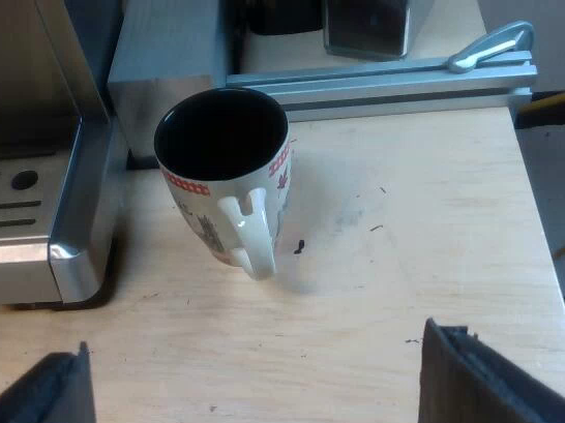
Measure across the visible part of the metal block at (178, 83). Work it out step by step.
Physical size ≈ 8.9 cm
Edge pixels: (108, 83), (225, 83)
Size in pixels = 225 − 108 = 117 px
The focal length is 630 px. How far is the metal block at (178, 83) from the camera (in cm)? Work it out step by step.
Distance from the camera = focal length × physical size / size in pixels = 630 × 8.9 / 117 = 47.9 cm
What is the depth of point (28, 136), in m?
0.47
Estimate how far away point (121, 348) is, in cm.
41.7
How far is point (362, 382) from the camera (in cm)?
37.9
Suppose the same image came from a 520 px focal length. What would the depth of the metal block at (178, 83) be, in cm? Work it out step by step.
Distance from the camera = focal length × physical size / size in pixels = 520 × 8.9 / 117 = 39.6 cm
